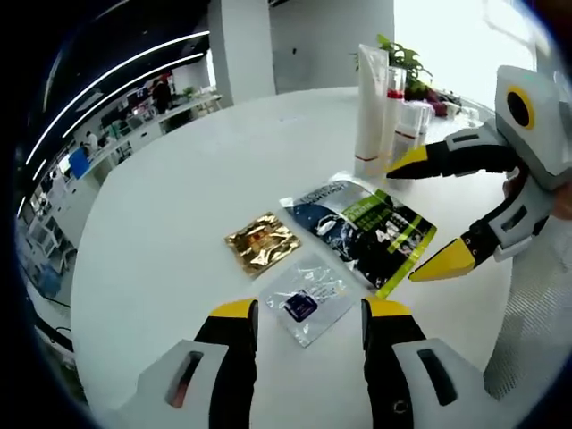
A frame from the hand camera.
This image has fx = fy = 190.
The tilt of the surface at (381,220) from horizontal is 2 degrees.
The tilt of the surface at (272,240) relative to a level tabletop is 0 degrees.
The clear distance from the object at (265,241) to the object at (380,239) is 1.4 centimetres.
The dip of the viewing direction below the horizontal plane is 44 degrees.
